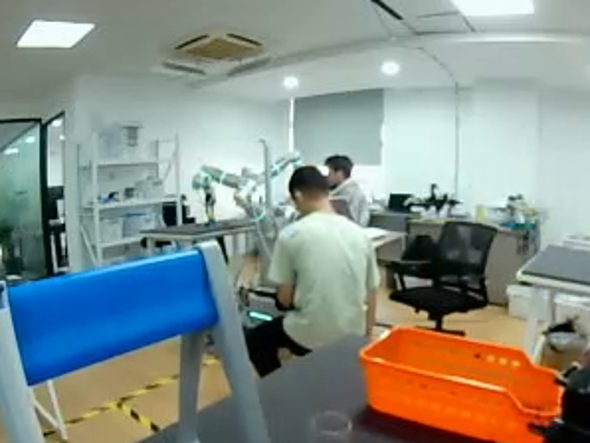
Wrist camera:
In this image, the depth of the point at (200,111) is roughly 5.61m.
The point at (371,149) appears at a camera distance of 5.90m.
In camera coordinates, the point at (414,119) has a depth of 5.50m.
From the point at (42,388) to the point at (200,111) it is 4.33m.
Measured point to point, the point at (292,30) and the point at (121,378) are 3.34m apart.
The estimated depth of the point at (121,378) from the camera is 2.25m.
From the lens, the point at (292,30) is about 3.80m away.
